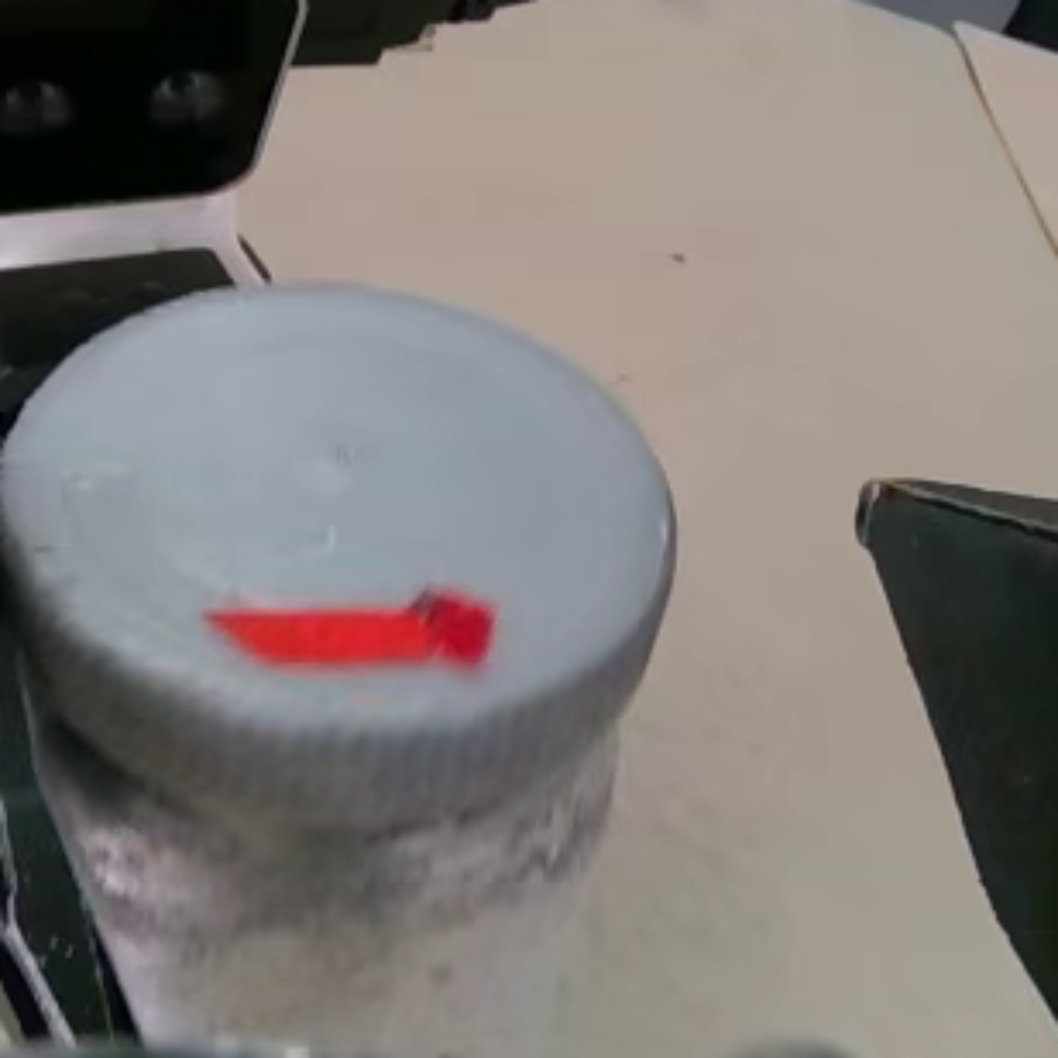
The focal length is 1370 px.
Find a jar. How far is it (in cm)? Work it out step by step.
Location: (338, 544)
Edge pixels: (18, 618), (613, 776)
Span in the image = sqrt((613 - 18)**2 + (776 - 618)**2) = 616 px
True span ~ 4.5 cm
Distance from the camera = focal length * true span / span in the image = 1370 * 4.5 / 616 = 10.0 cm
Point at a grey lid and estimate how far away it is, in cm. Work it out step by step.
Location: (283, 448)
Edge pixels: (5, 556), (671, 556)
Span in the image = 671 - 5 = 666 px
True span ~ 4.6 cm
Distance from the camera = focal length * true span / span in the image = 1370 * 4.6 / 666 = 9.5 cm
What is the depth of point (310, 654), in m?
0.085
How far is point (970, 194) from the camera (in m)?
0.574
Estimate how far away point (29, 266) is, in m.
0.185
